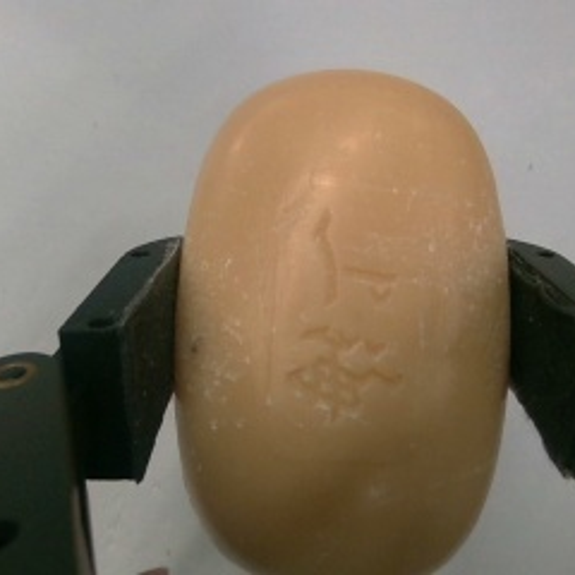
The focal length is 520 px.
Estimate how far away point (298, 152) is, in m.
0.087
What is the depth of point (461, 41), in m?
0.182
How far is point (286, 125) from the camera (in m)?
0.090
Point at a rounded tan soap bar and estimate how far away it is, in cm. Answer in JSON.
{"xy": [343, 293], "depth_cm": 8.1}
